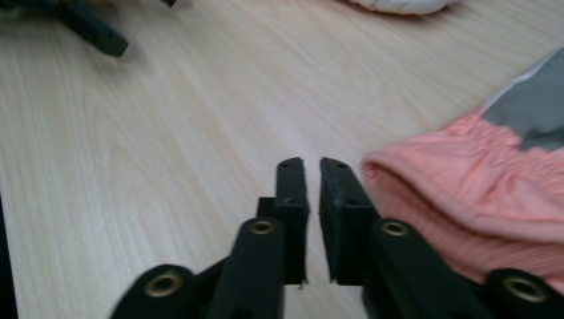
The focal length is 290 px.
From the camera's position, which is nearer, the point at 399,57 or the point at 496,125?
the point at 496,125

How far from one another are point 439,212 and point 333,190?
0.222ft

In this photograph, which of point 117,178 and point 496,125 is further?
point 117,178

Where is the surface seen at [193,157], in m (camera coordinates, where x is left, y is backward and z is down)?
(0.056, -0.185, -0.001)

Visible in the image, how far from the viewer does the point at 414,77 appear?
0.707 feet

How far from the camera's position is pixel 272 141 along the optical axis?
0.622ft

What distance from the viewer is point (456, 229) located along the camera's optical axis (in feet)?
0.382

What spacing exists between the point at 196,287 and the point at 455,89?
0.729 feet

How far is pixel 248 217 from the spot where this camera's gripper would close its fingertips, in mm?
64

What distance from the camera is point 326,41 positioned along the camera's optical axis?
24.1 centimetres

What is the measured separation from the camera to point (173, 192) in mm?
173

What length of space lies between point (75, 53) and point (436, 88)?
29.6cm

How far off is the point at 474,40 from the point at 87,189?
1.008 feet

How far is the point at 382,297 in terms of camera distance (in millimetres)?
61

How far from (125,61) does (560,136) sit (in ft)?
0.960

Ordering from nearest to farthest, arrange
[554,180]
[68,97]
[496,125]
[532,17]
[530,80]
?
[554,180] → [496,125] → [530,80] → [68,97] → [532,17]

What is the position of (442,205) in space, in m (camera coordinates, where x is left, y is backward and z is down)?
(-0.065, -0.117, 0.019)

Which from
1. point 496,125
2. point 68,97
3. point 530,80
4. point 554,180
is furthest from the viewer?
point 68,97

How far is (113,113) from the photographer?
0.684 ft

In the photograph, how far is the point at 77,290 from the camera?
0.481 feet

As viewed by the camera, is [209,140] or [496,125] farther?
[209,140]

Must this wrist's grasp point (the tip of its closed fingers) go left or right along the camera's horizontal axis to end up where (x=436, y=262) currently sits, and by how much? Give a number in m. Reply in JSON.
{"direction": "right", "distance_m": 0.021}

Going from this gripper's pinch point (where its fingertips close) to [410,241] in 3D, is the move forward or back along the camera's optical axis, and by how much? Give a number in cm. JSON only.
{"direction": "back", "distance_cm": 5.0}

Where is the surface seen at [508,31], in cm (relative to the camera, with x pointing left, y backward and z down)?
(-19.0, -24.0, -10.7)

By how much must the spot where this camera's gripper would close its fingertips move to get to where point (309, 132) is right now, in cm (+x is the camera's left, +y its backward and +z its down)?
(-1.0, -8.0, -2.5)

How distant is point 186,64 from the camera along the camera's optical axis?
0.764ft

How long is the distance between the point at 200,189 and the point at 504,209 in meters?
0.149
